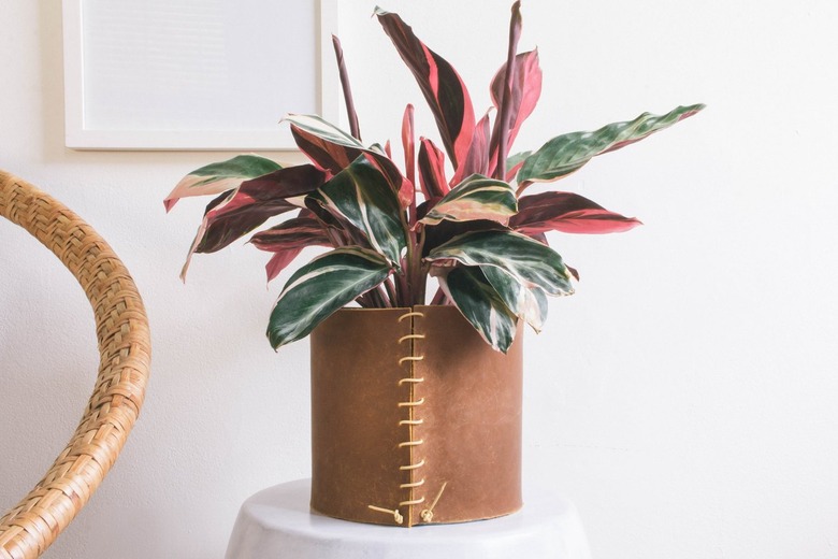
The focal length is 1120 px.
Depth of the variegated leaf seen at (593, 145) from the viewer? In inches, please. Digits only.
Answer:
36.3
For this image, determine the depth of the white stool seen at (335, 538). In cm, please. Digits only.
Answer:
88.7
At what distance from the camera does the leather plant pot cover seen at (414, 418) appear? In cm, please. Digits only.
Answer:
92.4
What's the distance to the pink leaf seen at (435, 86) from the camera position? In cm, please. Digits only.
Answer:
94.0
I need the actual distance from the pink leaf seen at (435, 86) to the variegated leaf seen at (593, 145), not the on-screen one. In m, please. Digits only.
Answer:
0.141
